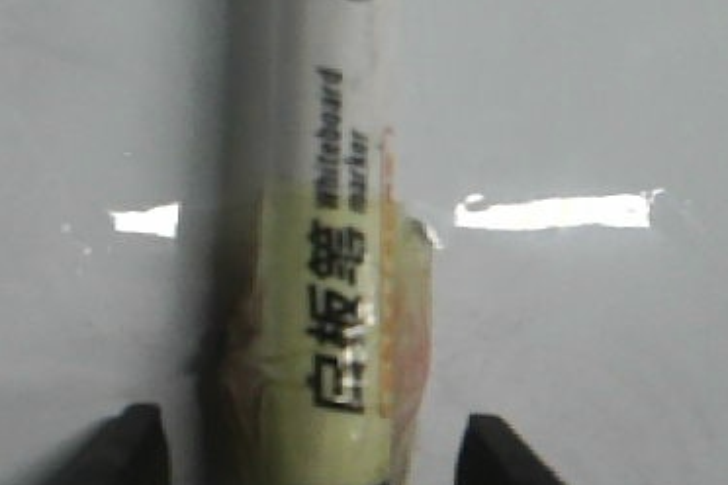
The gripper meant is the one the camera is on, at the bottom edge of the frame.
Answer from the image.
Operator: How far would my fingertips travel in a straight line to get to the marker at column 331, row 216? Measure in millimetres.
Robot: 36
